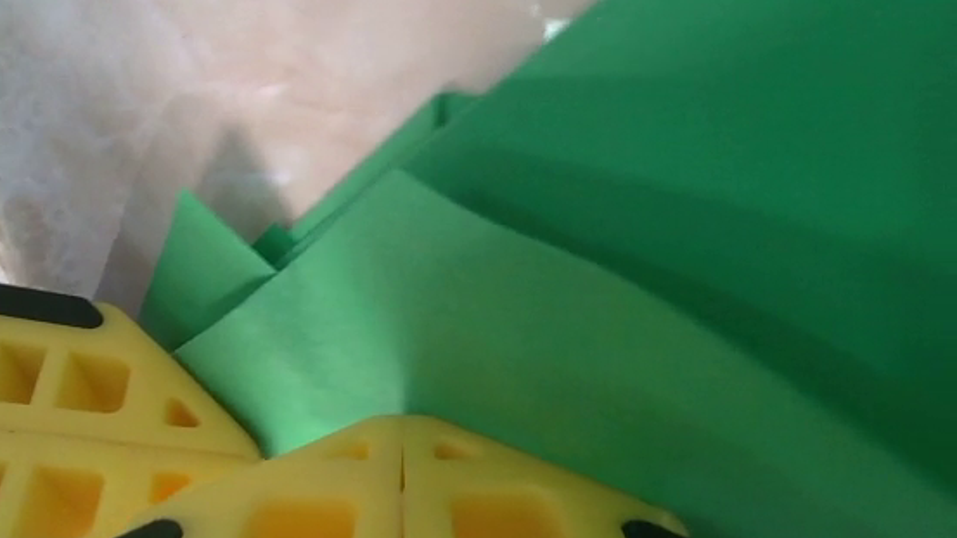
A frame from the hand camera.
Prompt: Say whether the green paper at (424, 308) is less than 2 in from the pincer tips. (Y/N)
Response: Y

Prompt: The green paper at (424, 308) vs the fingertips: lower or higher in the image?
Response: higher

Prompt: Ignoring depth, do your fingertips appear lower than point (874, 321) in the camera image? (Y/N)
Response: Y

